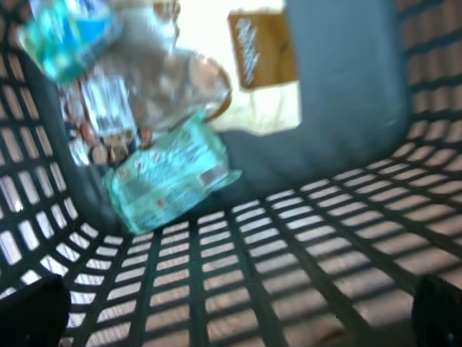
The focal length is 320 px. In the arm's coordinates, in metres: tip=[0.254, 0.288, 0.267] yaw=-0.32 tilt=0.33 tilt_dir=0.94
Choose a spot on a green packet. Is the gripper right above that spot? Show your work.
Green packet: at (170, 175)
Going straight down, the gripper lands at: (199, 182)
Offset right in the image ≈ -0.028 m
Offset up in the image ≈ 0.008 m
Image right, in the arm's axes = (cos(yaw), sin(yaw)) = (cos(-0.32), sin(-0.32)) = (0.949, -0.315)
Image up, in the arm's axes = (-sin(yaw), cos(yaw)) = (0.315, 0.949)
Move = offset right × image right + offset up × image up = -0.028 × (0.949, -0.315) + 0.008 × (0.315, 0.949) = (-0.024, 0.016) m
Target = tip + move = (0.254, 0.288) + (-0.024, 0.016) = (0.230, 0.304) m
Length of the move = √((-0.024)² + 0.016²) = 0.029 m
Lined up (within 0.02 m)? 0.029 ≥ 0.02, so no
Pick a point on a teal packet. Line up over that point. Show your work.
Teal packet: at (76, 28)
Going straight down, the gripper lands at: (199, 182)
Offset right in the image ≈ -0.101 m
Offset up in the image ≈ 0.131 m
Image right, in the arm's axes = (cos(yaw), sin(yaw)) = (cos(-0.32), sin(-0.32)) = (0.949, -0.315)
Image up, in the arm's axes = (-sin(yaw), cos(yaw)) = (0.315, 0.949)
Move = offset right × image right + offset up × image up = -0.101 × (0.949, -0.315) + 0.131 × (0.315, 0.949) = (-0.055, 0.156) m
Target = tip + move = (0.254, 0.288) + (-0.055, 0.156) = (0.199, 0.444) m
Length of the move = √((-0.055)² + 0.156²) = 0.165 m
Lined up before the move (within 0.02 m)? 0.165 ≥ 0.02, so no
